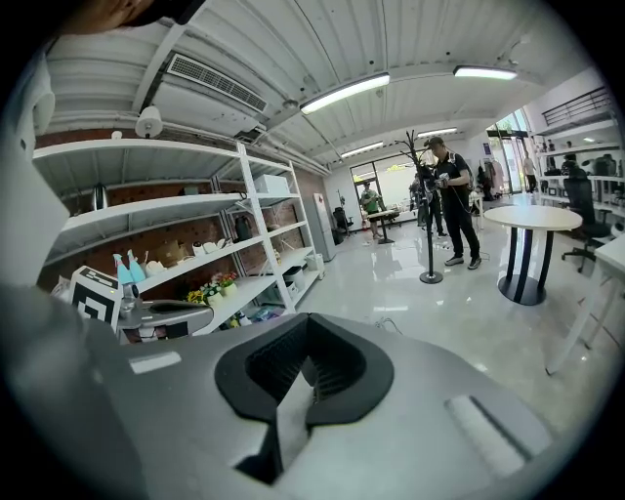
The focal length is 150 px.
the depth at the surface at (242, 273)?
around 163 centimetres
Is the camera closer to the surface at (396, 305) than to the surface at (320, 174)? Reply YES or NO.
YES
If I drew a straight line from the surface at (242, 273) to the surface at (320, 174), how long would it be?
around 441 centimetres
Can you tell how far the surface at (284, 270) is from the camera?
around 152 centimetres
Depth of the surface at (316, 168) from the viewer?
around 411 centimetres
Depth to the surface at (338, 212), please.
around 509 centimetres
Estimate depth: the surface at (412, 326).
around 96 centimetres
Determine the distance from the surface at (284, 270) to the surface at (396, 305).
around 119 centimetres
